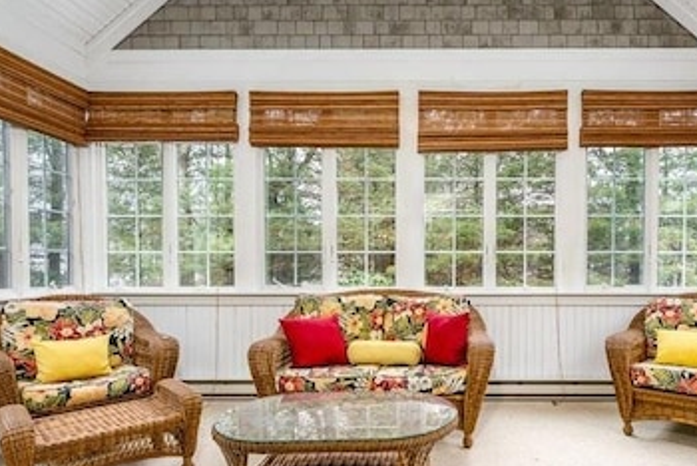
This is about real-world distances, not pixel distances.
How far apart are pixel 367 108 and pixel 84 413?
115 inches

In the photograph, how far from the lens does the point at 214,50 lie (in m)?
4.76

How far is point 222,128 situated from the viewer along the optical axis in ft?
15.4

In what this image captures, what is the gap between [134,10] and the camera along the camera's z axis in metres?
4.82

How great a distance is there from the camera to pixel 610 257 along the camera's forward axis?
4.14 metres

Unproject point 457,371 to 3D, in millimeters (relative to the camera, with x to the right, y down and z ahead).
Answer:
(703, 882, 3191)

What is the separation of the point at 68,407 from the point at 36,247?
71.0 inches

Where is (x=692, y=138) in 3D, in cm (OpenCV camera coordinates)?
(283, -78, 396)

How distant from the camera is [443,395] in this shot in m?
3.15

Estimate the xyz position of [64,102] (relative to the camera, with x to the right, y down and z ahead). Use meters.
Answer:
(-2.12, -0.98, 4.62)

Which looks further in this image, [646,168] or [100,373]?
[646,168]

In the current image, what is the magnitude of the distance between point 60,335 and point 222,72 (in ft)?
7.97

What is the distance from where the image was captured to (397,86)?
4494 millimetres

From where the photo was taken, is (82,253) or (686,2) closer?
(686,2)

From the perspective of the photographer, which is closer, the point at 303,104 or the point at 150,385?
the point at 150,385

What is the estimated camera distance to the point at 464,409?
3098 millimetres

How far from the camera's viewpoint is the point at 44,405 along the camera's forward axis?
3.03 metres

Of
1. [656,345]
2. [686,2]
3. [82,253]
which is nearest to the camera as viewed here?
[656,345]

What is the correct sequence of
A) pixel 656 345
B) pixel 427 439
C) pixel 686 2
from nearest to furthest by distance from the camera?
pixel 427 439 → pixel 656 345 → pixel 686 2

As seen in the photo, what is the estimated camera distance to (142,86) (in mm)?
4865

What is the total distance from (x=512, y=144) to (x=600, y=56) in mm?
1028

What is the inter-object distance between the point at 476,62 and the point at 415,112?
2.15 ft

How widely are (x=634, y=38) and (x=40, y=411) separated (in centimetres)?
485
